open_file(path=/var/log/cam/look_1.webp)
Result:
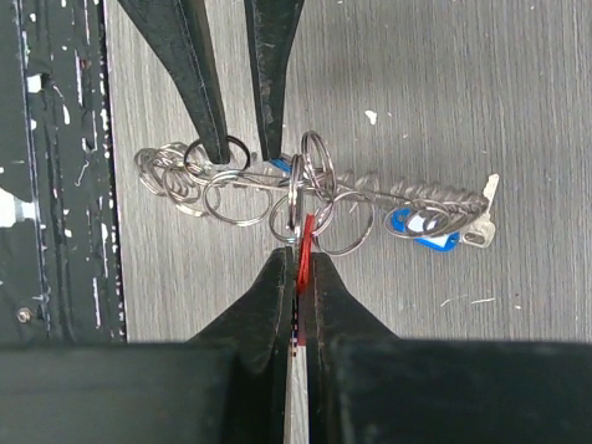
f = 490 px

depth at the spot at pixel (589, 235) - 337 mm
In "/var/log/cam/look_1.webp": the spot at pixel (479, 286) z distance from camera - 349 mm
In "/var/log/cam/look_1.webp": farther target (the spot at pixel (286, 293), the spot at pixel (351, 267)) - the spot at pixel (351, 267)
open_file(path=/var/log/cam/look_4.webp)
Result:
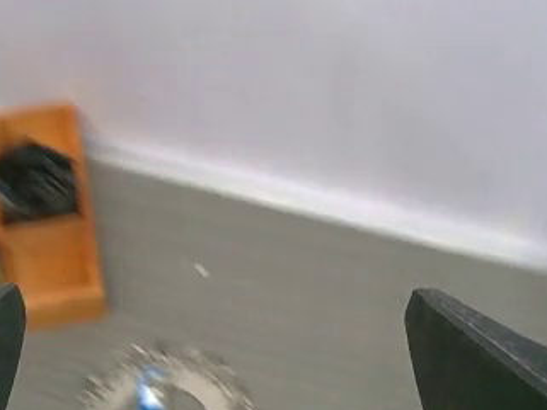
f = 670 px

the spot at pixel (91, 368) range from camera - 603 mm
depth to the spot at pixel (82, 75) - 715 mm
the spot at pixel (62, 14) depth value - 659 mm
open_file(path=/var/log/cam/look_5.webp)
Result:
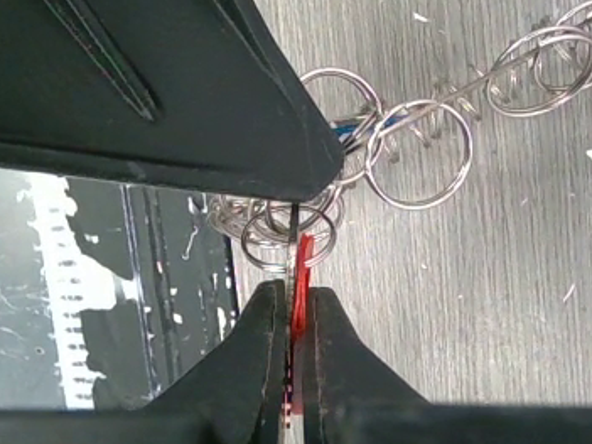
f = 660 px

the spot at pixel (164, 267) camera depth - 392 mm
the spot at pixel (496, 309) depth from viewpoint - 329 mm
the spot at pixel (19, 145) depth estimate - 94 mm
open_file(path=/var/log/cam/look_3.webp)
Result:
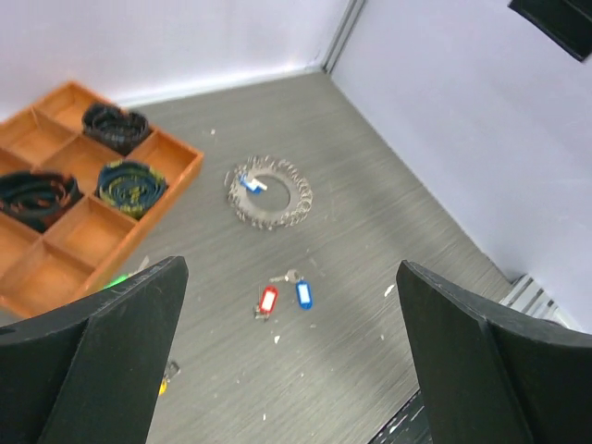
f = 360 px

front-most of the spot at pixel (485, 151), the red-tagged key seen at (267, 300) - the red-tagged key seen at (267, 300)
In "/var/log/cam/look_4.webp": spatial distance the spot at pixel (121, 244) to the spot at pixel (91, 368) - 142 mm
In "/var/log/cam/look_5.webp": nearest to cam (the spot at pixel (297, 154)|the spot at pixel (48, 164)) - the spot at pixel (48, 164)
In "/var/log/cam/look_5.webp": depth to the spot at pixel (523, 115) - 308 mm
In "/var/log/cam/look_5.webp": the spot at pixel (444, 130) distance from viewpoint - 325 mm
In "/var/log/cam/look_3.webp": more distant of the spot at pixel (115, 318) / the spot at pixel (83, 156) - the spot at pixel (83, 156)
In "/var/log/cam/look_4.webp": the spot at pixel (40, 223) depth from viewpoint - 643 mm
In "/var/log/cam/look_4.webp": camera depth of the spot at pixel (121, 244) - 693 mm
